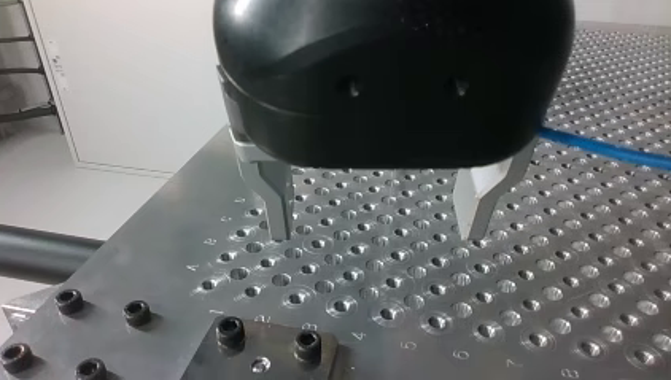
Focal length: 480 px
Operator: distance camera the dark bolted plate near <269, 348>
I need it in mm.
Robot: roughly 179 mm
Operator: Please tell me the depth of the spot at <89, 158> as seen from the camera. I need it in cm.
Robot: roughly 163.1 cm
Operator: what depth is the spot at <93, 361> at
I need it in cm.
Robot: roughly 17.0 cm
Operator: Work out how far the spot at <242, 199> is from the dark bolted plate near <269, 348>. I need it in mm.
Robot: roughly 114 mm
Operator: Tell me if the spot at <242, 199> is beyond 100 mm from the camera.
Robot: yes
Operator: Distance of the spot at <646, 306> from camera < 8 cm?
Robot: no
